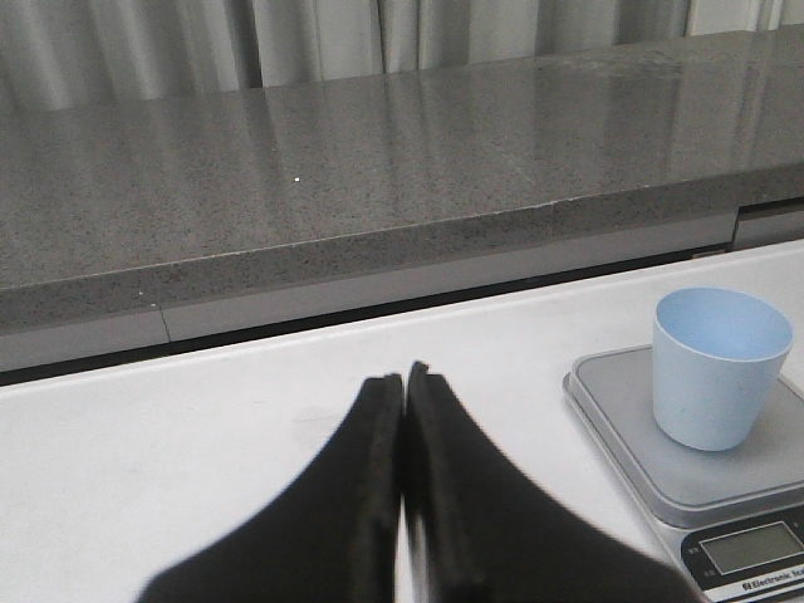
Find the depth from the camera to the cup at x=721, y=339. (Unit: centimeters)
39.9 cm.
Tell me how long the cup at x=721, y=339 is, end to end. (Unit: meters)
0.098 m.
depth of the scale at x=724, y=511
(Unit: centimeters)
36.0 cm.
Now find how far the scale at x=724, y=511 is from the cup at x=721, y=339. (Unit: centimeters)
10.5 cm.
